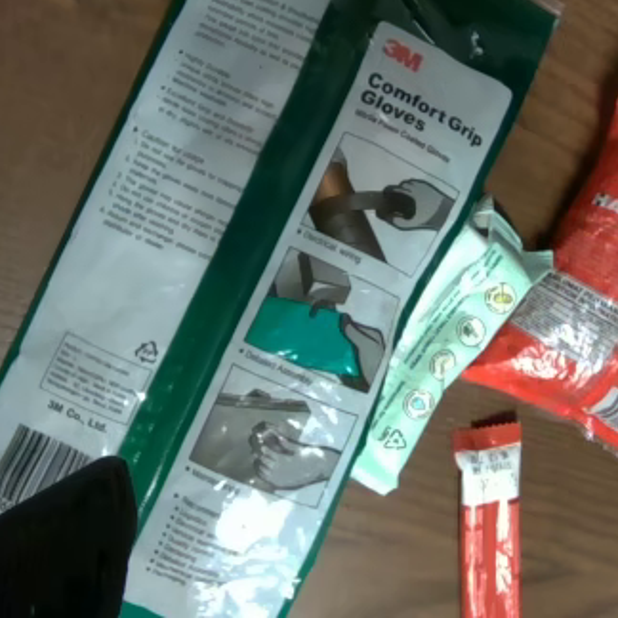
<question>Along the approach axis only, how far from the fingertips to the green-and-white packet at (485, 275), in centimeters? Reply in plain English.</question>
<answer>The fingertips would draw level with the green-and-white packet at (485, 275) after a forward move of 15.8 cm.</answer>
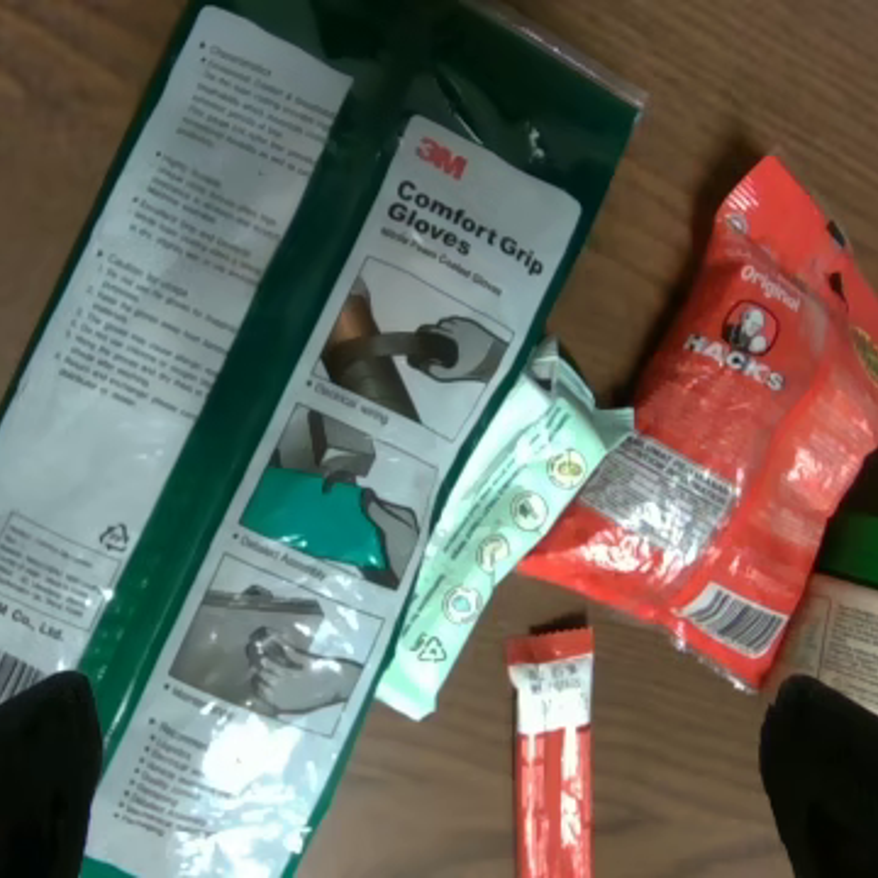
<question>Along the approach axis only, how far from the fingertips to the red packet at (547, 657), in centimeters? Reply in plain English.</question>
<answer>The fingertips would draw level with the red packet at (547, 657) after a forward move of 15.0 cm.</answer>
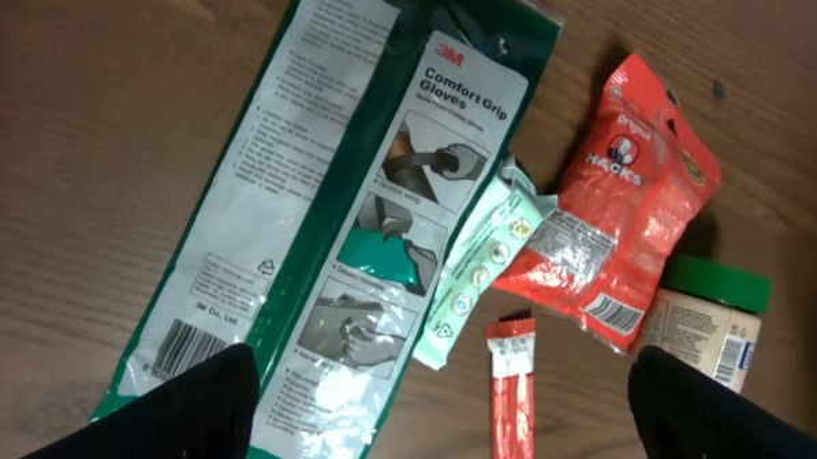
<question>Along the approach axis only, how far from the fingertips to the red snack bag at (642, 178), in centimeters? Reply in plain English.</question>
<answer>The fingertips would draw level with the red snack bag at (642, 178) after a forward move of 17.4 cm.</answer>
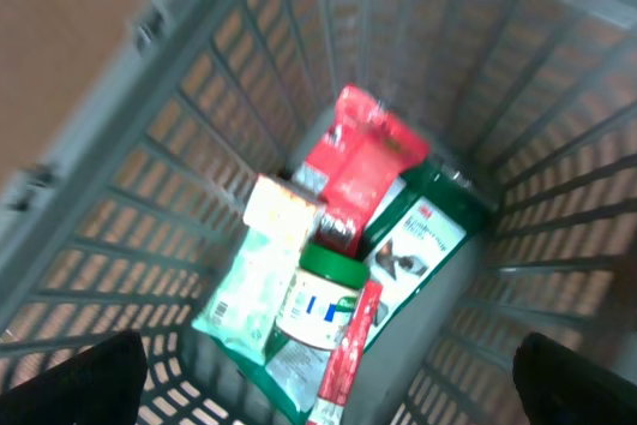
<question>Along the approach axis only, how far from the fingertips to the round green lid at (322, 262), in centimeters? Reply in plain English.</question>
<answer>The fingertips would draw level with the round green lid at (322, 262) after a forward move of 21.9 cm.</answer>
